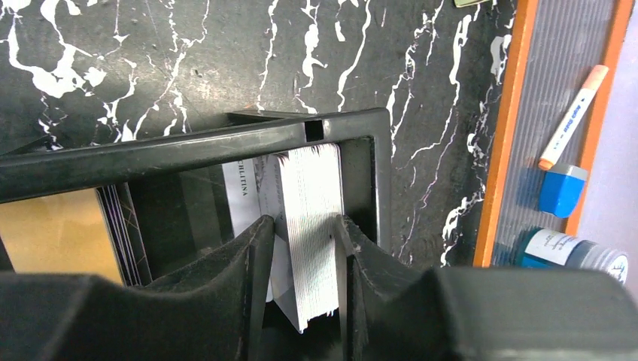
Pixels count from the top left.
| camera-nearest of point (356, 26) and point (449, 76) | point (356, 26) |
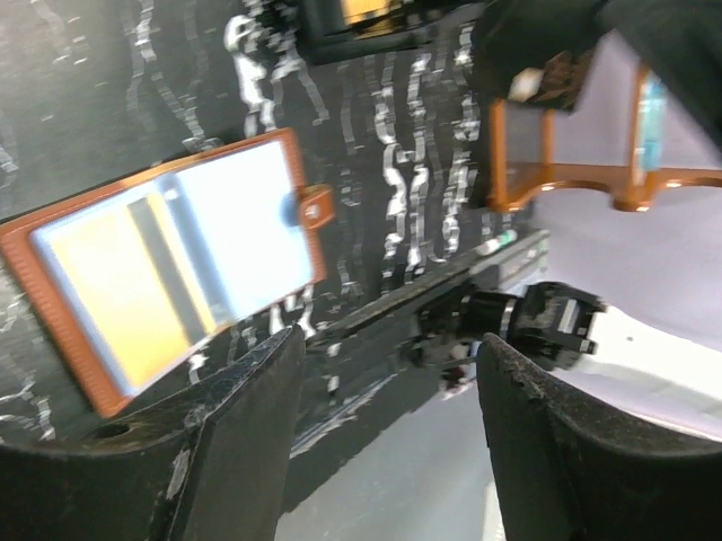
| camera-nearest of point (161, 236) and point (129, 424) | point (129, 424) |
